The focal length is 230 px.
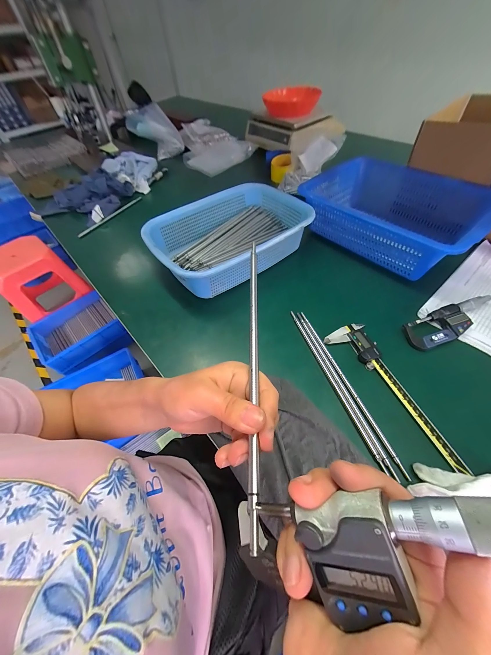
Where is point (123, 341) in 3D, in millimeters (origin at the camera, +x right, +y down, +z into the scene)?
(-581, 67, 1093)

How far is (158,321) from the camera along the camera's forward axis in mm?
437

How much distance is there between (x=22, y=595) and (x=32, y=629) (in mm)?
17

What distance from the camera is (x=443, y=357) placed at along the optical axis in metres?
0.387

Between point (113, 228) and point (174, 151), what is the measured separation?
405 millimetres

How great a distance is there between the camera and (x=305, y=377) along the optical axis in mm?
366

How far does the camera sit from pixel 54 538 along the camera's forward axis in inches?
5.92

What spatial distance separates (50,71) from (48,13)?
139mm

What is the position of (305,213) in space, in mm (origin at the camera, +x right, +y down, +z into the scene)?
(136, -257, 519)

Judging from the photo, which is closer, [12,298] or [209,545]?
[209,545]

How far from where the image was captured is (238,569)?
29.8cm

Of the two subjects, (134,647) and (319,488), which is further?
(134,647)

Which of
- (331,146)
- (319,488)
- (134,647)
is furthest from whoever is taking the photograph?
(331,146)

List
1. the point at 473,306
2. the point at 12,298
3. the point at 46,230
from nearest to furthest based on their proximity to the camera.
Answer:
1. the point at 473,306
2. the point at 12,298
3. the point at 46,230

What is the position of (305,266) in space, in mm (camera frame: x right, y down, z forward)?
(141, -143, 538)

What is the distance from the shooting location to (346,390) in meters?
0.347

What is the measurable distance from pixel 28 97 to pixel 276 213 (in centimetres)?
237.2

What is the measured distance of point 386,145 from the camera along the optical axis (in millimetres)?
836

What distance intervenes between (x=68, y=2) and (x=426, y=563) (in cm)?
122.2

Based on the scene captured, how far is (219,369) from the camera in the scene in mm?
192

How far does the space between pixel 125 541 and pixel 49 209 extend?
0.843 meters

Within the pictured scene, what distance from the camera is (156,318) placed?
44.2 centimetres

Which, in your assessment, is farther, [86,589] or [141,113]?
[141,113]
